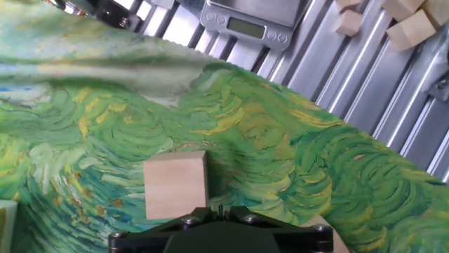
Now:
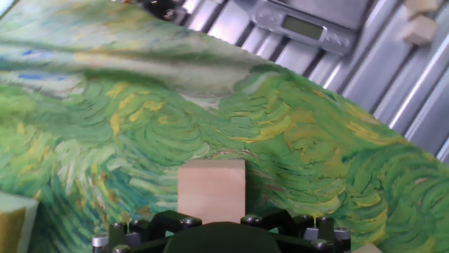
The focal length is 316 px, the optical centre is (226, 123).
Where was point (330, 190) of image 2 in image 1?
[282, 170]
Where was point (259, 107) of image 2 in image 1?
[215, 102]
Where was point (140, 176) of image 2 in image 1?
[111, 172]
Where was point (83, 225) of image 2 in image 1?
[62, 220]
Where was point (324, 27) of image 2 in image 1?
[265, 26]
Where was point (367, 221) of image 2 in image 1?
[315, 195]
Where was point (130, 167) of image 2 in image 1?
[101, 165]
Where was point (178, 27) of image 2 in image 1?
[133, 33]
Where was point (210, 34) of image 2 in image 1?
[164, 38]
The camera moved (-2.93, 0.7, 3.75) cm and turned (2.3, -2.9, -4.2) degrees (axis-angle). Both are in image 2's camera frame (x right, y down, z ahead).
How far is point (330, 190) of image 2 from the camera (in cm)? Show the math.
Match in image 1: (282, 170)
Lens distortion: small
With the camera's turn undone = (282, 170) rotated by (-2.3, 2.9, 4.2) degrees = (295, 188)
Disparity in x = 295 - 330 = -35 px
Pixels from centre = 295 - 226 = 69 px
Depth = (focal length * move right - pixels from centre * move ahead) / disparity = (316 * (-2.93) - 69 * 3.75) / (-35) = (-925.88 - 258.75) / (-35) = -1184.63 / (-35) = 33.8 cm
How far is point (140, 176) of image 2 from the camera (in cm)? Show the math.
Match in image 1: (111, 172)
Lens distortion: small
With the camera's turn undone = (111, 172) rotated by (-2.3, 2.9, 4.2) degrees = (124, 176)
Disparity in x = 124 - 140 = -16 px
Pixels from centre = 124 - 226 = -102 px
Depth = (focal length * move right - pixels from centre * move ahead) / disparity = (316 * (-2.93) - (-102) * 3.75) / (-16) = (-925.88 - (-382.5)) / (-16) = -543.38 / (-16) = 34.0 cm
